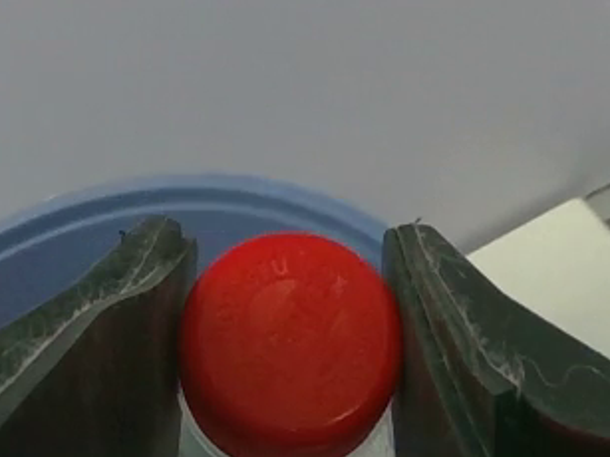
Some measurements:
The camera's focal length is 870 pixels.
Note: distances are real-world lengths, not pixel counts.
Pixel (424, 249) and pixel (301, 406) sit about 0.03 metres from each other.
Between pixel (553, 374) and pixel (483, 82), the one more in the foreground is pixel (553, 374).
The direct distance between pixel (483, 82) and pixel (171, 291) works out to 0.38 metres.
Looking at pixel (301, 406) and pixel (595, 314), the one further back is pixel (595, 314).
Along the camera's viewing axis, pixel (201, 390) is 0.11 metres out.
